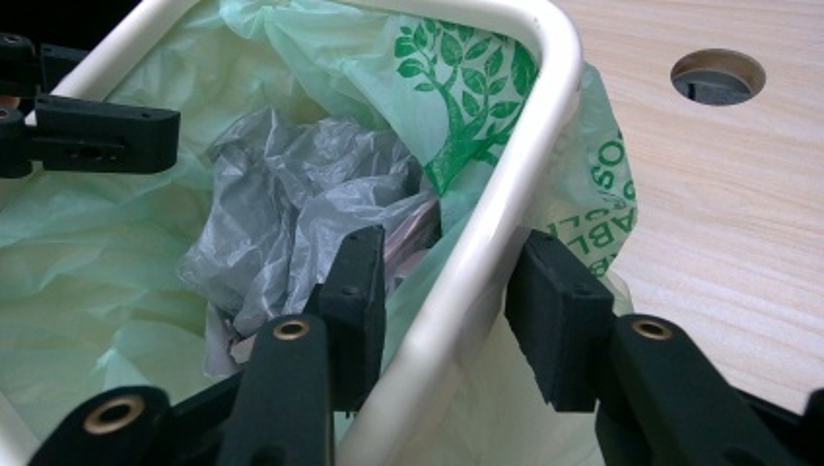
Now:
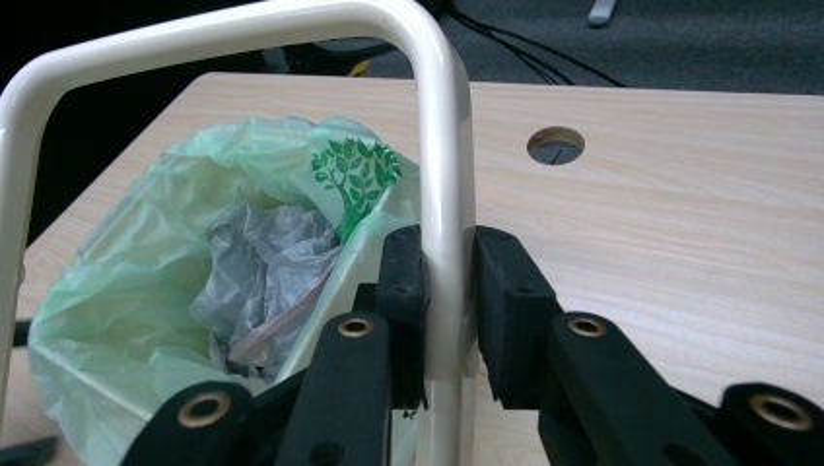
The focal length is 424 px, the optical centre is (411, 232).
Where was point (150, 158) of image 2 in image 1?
hidden
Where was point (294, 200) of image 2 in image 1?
[345, 111]
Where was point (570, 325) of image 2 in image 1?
on the gripper
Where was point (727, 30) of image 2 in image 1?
out of view
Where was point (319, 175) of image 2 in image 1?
[408, 65]
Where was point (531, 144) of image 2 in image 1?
[675, 73]
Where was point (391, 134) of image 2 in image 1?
hidden
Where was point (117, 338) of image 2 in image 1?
[61, 304]
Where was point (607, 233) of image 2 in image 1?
[803, 216]
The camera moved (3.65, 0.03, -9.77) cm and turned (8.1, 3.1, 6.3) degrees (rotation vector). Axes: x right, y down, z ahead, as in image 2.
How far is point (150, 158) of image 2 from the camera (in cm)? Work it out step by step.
Same point in image 1: hidden, so can't triangulate
Estimated depth ≈ 54.2 cm
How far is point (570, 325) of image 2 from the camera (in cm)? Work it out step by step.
Same point in image 1: it moves with the camera, so can't triangulate
Estimated depth ≈ 7.1 cm
